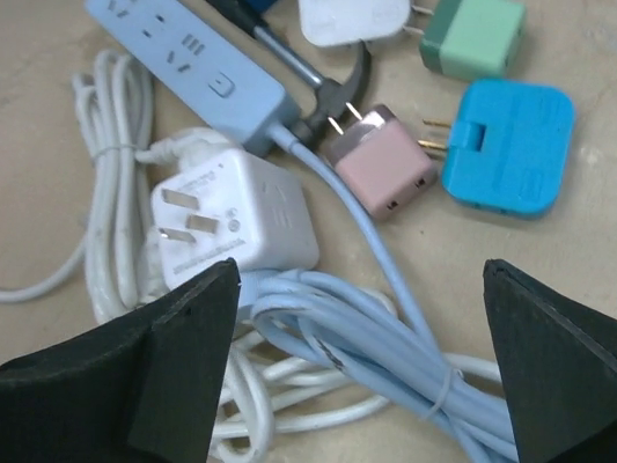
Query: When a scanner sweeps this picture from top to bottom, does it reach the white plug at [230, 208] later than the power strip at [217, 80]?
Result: yes
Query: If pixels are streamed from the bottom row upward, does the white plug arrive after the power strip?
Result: no
